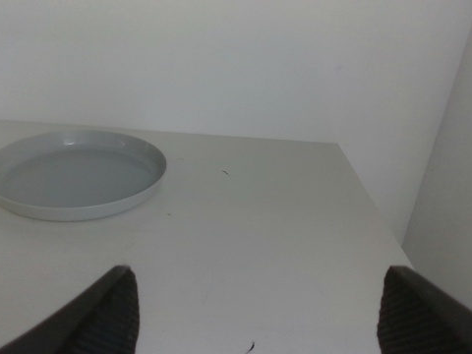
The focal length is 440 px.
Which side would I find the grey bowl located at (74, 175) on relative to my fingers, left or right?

left

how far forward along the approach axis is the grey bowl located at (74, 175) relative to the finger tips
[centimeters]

around 36.7 cm

